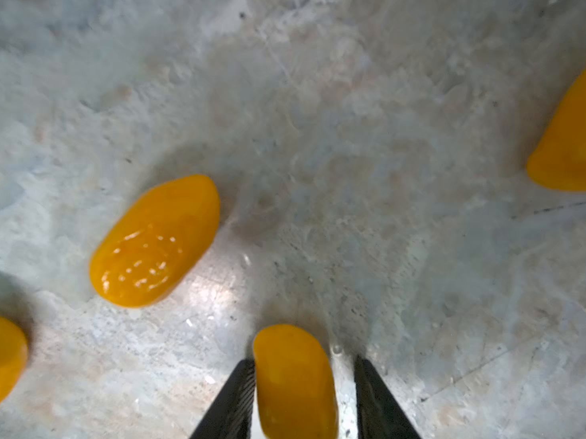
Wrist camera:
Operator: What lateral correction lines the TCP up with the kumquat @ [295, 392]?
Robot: Left 0.1 cm
